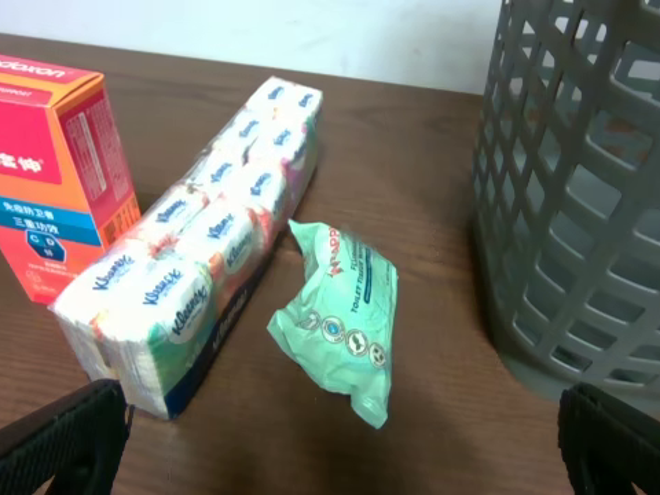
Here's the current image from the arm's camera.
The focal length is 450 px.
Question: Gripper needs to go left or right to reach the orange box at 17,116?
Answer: Left!

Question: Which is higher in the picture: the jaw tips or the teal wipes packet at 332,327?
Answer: In the picture, the teal wipes packet at 332,327 appears higher than the jaw tips.

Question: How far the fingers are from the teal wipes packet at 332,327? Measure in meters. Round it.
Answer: I estimate 0.13 meters.

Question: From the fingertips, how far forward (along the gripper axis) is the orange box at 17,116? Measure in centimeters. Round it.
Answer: Approximately 12 centimeters.

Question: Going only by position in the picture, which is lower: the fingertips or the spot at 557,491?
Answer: In the picture, the spot at 557,491 appears lower than the fingertips.

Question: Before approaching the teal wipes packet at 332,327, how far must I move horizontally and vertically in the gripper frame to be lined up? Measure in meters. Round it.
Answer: Shift 0.01 meters left and 0.06 meters down.

